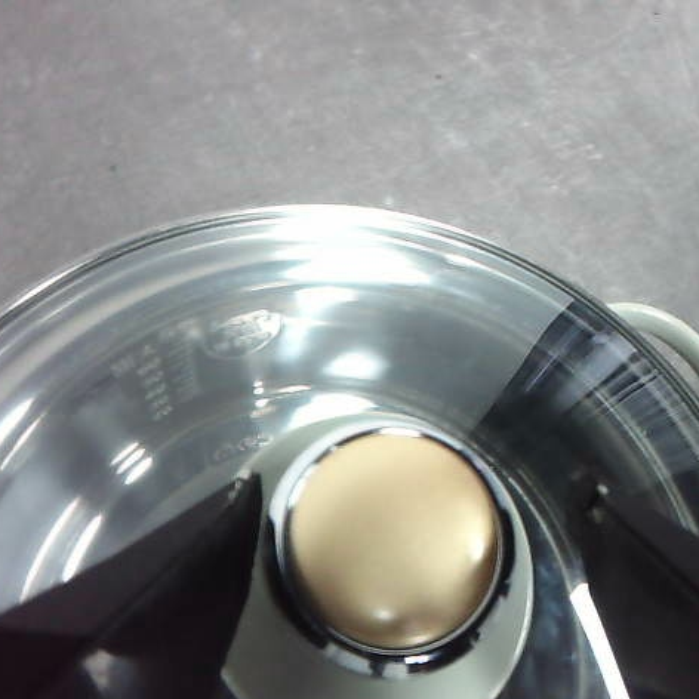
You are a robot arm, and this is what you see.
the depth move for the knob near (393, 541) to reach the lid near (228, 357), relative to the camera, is farther
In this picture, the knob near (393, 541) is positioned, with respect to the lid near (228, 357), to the right.
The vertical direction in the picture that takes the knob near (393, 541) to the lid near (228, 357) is up.
